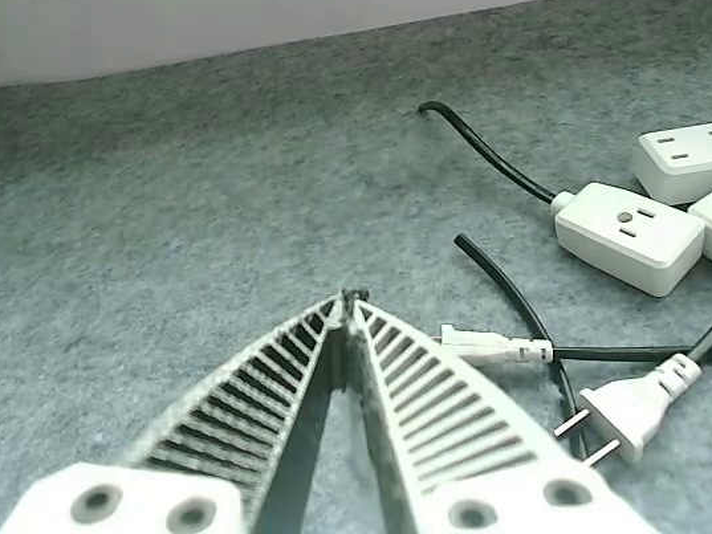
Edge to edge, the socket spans 33 millimeters.
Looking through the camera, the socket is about 224 millimeters away.
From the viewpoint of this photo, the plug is 186 millimeters away.
